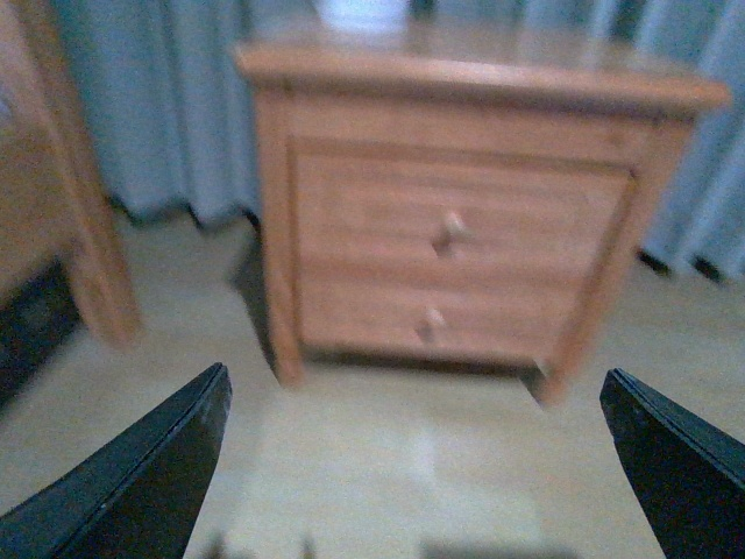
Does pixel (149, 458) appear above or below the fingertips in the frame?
Below
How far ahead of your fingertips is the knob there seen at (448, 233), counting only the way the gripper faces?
Approx. 41.5 cm
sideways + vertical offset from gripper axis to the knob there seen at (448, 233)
8.0 cm right, 14.5 cm down
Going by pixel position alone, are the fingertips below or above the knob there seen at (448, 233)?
Below
